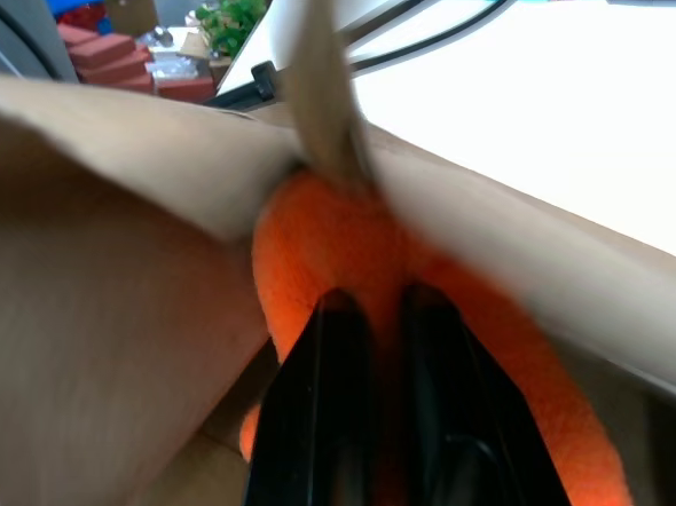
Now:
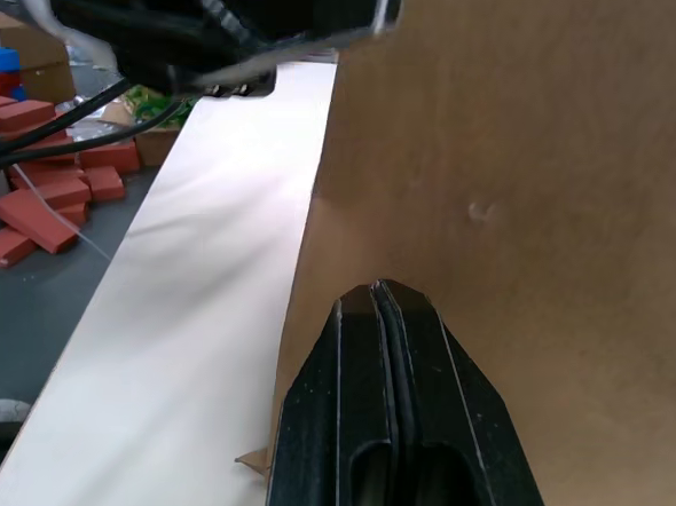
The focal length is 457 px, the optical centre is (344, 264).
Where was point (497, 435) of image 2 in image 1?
on the gripper
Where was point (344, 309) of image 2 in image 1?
on the gripper
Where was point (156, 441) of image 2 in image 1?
out of view
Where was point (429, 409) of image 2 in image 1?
on the gripper
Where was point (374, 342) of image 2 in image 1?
on the gripper
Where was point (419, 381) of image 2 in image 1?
on the gripper
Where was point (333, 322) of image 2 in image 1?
on the gripper
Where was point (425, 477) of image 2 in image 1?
on the gripper
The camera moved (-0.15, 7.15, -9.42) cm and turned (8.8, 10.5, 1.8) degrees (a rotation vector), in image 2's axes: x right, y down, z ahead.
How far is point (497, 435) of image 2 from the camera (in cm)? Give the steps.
Match in image 1: it moves with the camera, so can't triangulate
Estimated depth ≈ 5.9 cm
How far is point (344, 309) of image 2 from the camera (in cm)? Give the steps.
Match in image 1: it moves with the camera, so can't triangulate
Estimated depth ≈ 7.7 cm
